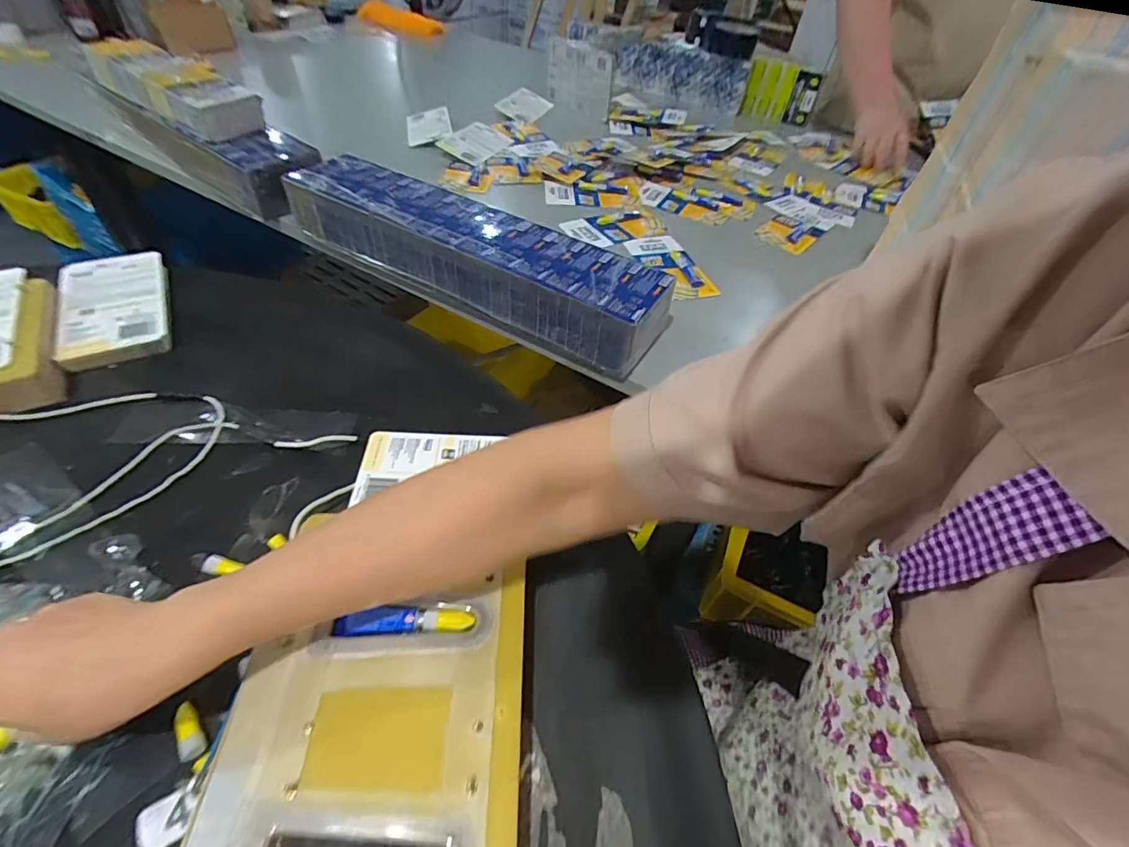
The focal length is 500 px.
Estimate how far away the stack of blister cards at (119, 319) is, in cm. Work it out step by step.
Edges: (113, 257), (113, 365)
Physical size ~ 12.0 cm
Size in pixels = 365 - 257 = 108 px
Distance from the camera = focal length * physical size / size in pixels = 500 * 12.0 / 108 = 55.6 cm
